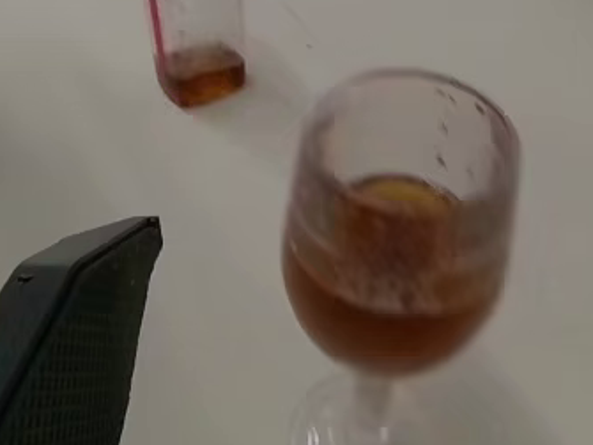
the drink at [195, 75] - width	55 millimetres
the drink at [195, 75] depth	462 millimetres
